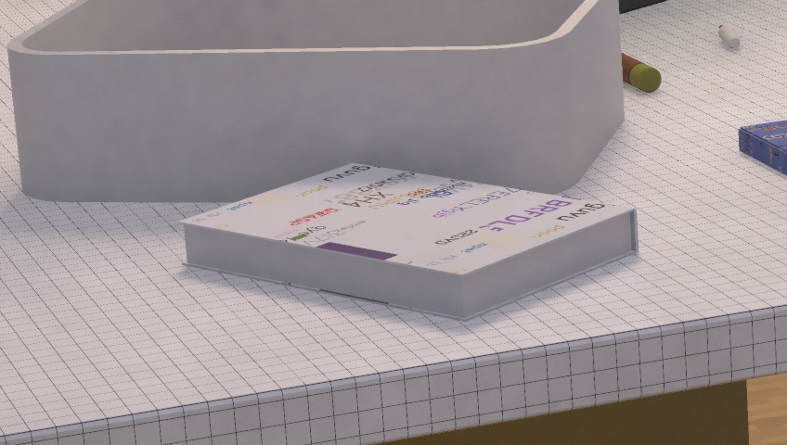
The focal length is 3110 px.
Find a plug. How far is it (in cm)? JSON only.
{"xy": [728, 36], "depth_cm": 176.1}
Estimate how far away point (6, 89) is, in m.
1.794
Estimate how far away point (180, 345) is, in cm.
129.4
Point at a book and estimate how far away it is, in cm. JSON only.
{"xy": [410, 239], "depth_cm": 135.0}
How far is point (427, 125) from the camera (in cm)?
147.7
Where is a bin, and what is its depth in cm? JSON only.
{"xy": [310, 95], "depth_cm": 148.7}
